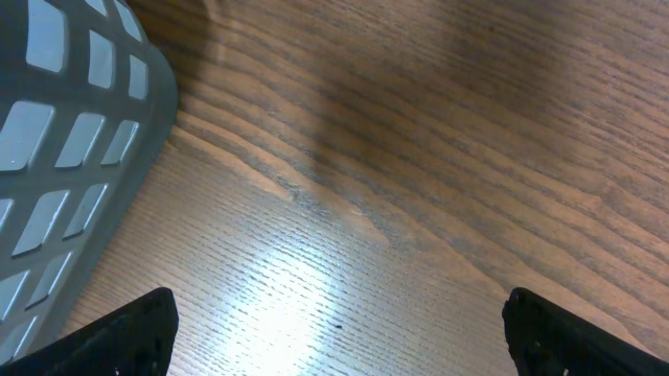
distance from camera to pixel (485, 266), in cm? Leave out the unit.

18.7

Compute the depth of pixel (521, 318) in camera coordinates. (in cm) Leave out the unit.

8.7

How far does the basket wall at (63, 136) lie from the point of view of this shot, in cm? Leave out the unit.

11.1

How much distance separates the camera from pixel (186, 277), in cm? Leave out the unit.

20.2

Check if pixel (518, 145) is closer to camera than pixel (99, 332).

no

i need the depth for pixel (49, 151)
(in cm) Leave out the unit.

10.8

